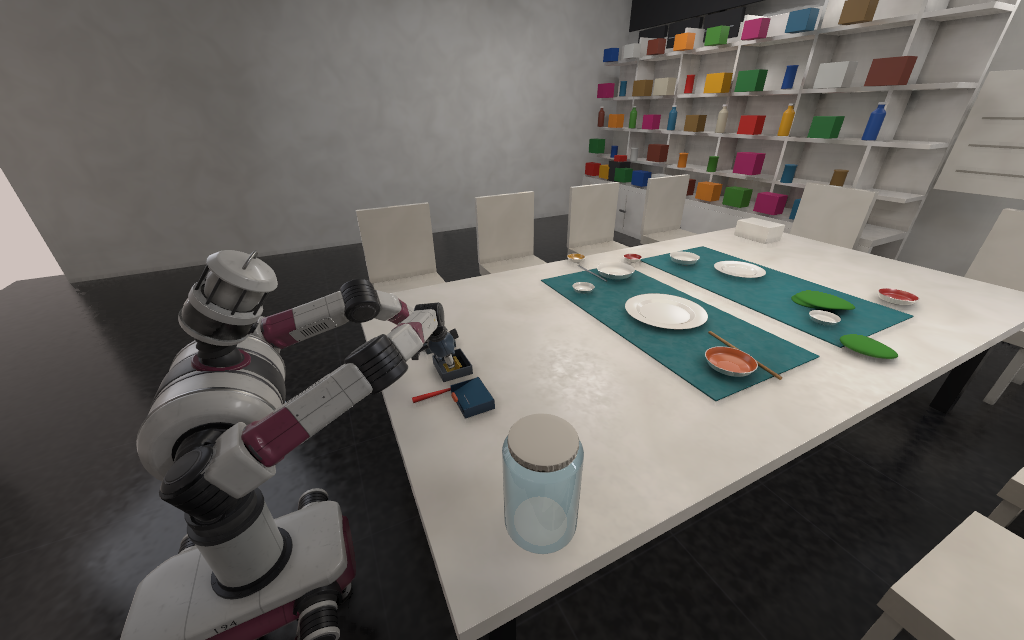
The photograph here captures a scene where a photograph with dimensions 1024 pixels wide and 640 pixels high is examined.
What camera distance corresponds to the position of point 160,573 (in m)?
1.073

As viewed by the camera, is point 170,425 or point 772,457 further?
point 772,457

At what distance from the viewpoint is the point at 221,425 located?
738mm

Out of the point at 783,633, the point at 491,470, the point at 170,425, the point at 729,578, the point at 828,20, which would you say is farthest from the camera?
the point at 828,20

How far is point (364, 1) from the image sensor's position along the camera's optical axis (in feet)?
14.736

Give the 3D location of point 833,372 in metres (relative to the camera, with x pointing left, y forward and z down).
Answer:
(-1.233, 1.499, 0.201)

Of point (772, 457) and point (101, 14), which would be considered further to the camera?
point (101, 14)

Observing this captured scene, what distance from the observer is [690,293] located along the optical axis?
2.145m

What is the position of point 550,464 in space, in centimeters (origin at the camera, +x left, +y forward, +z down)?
(-7.7, 78.2, 28.9)

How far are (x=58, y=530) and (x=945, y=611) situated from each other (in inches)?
129.84

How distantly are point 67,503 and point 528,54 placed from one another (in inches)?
250.03

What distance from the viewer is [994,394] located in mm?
2414

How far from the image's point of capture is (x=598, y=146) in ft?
19.661

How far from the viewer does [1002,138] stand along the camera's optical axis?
2780mm

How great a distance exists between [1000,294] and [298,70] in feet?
20.452

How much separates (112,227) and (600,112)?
6296 millimetres

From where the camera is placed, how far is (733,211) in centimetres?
419.4

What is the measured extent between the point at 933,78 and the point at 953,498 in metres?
3.213

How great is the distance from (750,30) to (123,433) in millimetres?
5875

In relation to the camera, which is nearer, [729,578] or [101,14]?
[729,578]

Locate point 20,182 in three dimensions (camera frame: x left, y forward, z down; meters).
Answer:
(4.929, 3.919, -1.379)

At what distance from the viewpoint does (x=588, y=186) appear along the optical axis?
11.422 ft

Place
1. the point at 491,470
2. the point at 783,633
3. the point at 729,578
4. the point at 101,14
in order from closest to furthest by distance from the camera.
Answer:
the point at 491,470
the point at 783,633
the point at 729,578
the point at 101,14
